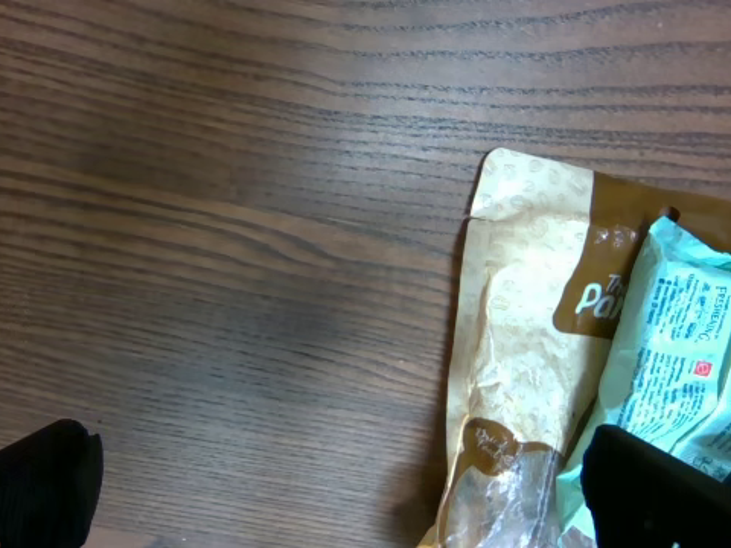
(1) What's the spacing between the jaw tips and the tan PanTree pouch at column 562, row 218? Roughly is fine.
Solution: 14 centimeters
